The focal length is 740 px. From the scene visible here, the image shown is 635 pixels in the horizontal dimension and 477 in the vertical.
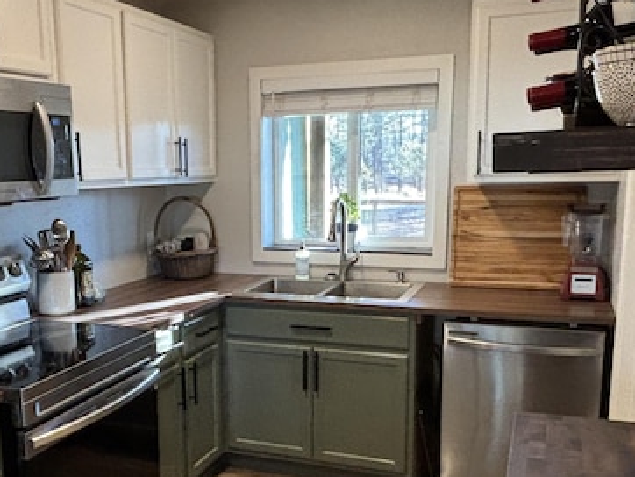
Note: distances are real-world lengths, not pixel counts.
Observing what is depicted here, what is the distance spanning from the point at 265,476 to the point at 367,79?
78.6 inches

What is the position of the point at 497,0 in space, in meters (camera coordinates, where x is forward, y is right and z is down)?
(3.25, 0.74, -0.98)

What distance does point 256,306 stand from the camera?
3357 mm

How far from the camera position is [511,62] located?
3260mm

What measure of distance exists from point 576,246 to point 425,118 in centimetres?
96

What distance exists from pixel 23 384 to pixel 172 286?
5.47 feet

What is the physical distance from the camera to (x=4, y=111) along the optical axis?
233 centimetres

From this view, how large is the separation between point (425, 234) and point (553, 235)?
0.62m

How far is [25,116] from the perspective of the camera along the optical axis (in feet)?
7.95

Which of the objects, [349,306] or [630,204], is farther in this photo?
[349,306]

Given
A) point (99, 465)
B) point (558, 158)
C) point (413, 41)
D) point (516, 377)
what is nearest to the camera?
point (558, 158)

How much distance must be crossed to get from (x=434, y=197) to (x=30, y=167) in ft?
6.51

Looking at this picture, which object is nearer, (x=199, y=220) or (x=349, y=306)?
(x=349, y=306)

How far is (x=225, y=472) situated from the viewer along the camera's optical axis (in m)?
3.52

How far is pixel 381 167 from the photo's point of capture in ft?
12.7

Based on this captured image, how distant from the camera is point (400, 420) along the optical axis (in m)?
3.22

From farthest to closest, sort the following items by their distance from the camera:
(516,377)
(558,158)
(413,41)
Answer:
(413,41) > (516,377) > (558,158)

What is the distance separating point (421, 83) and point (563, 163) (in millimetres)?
2931

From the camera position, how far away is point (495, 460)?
10.2 ft

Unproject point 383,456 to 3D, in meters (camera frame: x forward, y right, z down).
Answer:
(3.26, 0.29, 0.98)

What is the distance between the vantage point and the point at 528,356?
9.85 feet

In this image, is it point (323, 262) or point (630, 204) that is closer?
point (630, 204)

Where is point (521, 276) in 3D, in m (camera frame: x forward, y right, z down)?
(3.54, 0.95, 0.18)
